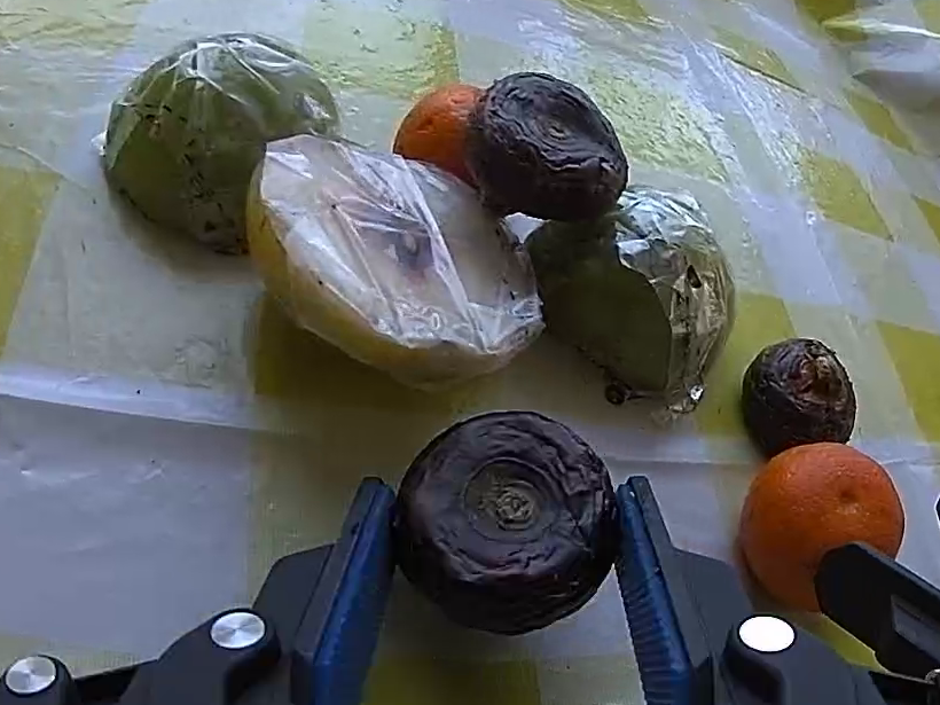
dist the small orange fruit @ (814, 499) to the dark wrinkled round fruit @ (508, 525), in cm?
Looks like 7.9 centimeters.

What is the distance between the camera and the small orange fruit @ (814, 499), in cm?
Somewhere near 14.7 centimeters.

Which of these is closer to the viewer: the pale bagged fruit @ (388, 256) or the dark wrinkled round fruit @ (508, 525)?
The dark wrinkled round fruit, it seems.

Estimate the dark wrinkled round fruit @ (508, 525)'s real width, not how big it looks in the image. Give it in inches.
Roughly 1.5 inches.

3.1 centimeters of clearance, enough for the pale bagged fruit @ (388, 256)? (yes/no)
no

